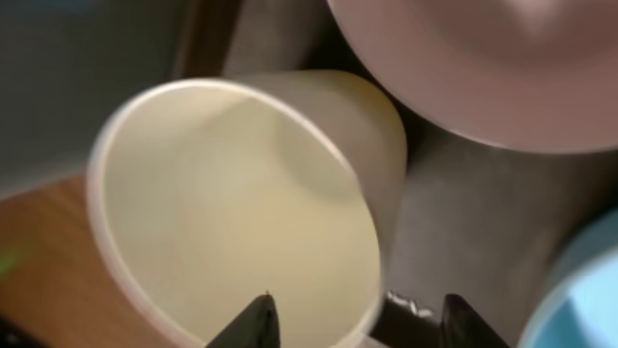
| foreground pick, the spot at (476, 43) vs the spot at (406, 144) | The spot at (476, 43) |
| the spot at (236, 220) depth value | 0.164 m |
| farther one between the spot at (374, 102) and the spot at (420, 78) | The spot at (374, 102) |
